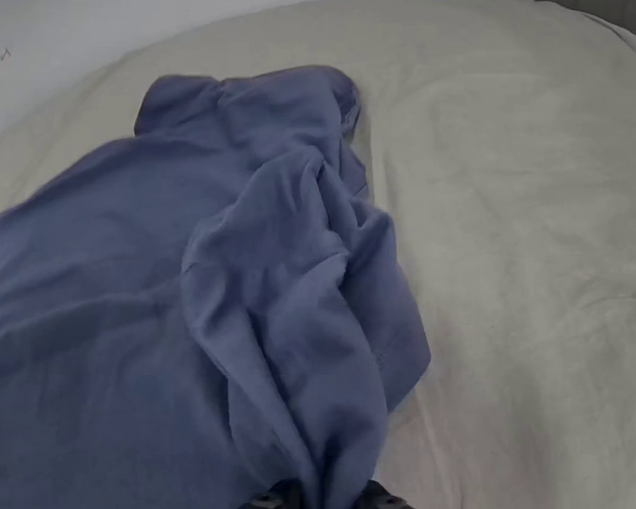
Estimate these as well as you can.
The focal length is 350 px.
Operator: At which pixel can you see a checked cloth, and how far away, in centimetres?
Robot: Not in frame.
